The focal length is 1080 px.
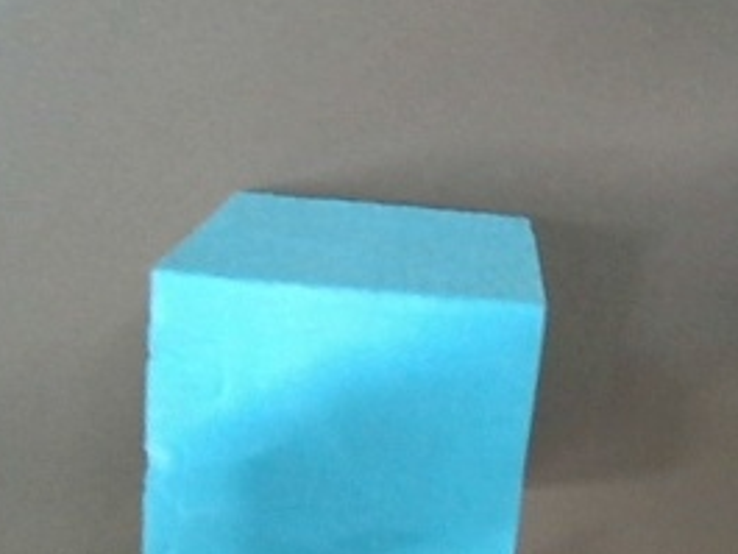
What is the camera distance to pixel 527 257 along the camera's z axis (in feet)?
0.604

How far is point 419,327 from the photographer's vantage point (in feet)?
0.528

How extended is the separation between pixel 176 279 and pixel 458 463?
1.98 inches

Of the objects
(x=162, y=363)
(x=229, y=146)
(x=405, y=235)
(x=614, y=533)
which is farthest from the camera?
(x=614, y=533)

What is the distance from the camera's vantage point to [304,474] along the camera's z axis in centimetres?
16.8

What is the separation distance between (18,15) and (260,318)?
0.285ft

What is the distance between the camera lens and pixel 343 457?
0.167 meters

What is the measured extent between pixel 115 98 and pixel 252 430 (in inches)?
3.10

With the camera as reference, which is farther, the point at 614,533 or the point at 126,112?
the point at 614,533

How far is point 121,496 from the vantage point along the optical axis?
23.6cm

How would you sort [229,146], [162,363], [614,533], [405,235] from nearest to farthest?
[162,363] < [405,235] < [229,146] < [614,533]

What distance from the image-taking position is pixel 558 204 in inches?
8.39

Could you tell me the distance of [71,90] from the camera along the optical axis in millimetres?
211

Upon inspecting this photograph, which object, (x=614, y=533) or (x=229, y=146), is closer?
(x=229, y=146)

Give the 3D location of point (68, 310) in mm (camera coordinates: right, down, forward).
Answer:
(-59, 6, 224)

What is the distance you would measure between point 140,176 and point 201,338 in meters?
0.063

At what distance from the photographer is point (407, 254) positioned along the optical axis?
7.11 inches

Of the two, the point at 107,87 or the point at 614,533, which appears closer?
the point at 107,87

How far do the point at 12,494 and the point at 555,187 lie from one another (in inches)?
5.09

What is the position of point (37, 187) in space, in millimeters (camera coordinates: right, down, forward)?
(-63, -18, 217)

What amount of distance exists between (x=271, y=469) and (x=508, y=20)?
9.5cm

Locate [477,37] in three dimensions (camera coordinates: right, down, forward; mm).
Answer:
(21, -46, 204)

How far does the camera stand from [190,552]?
0.569 ft
